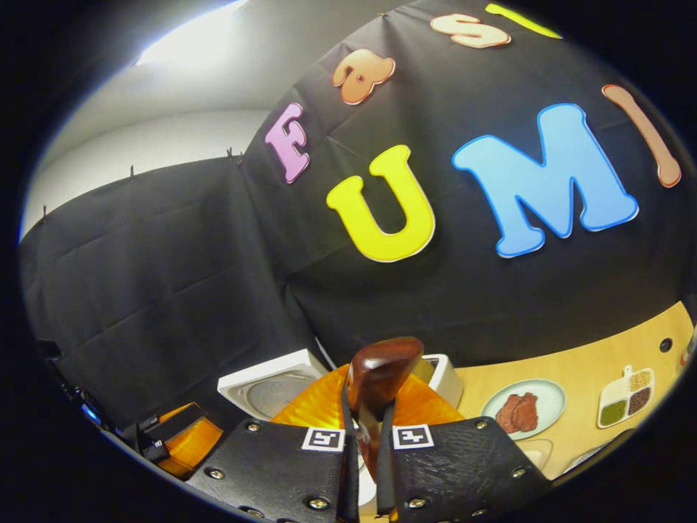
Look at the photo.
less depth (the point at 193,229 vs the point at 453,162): the point at 453,162
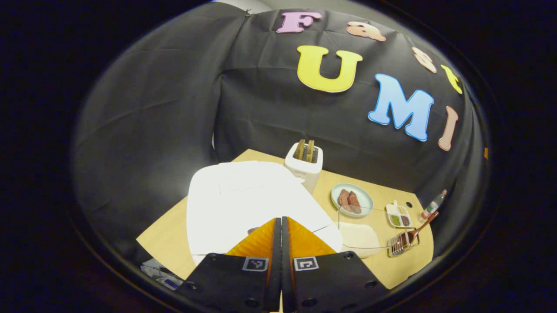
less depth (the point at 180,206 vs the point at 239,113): the point at 180,206
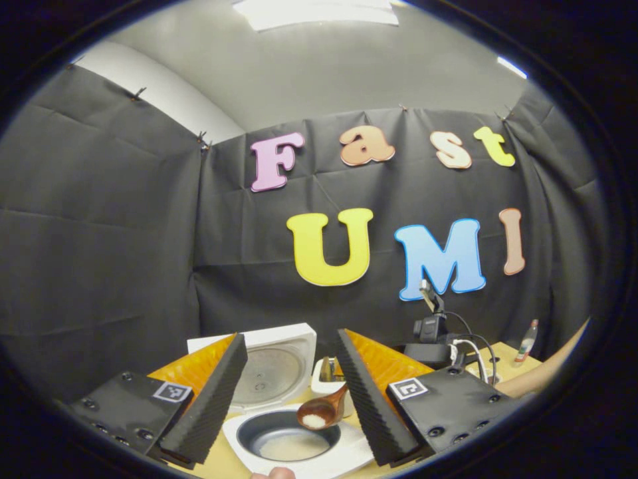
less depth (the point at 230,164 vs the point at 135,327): the point at 135,327
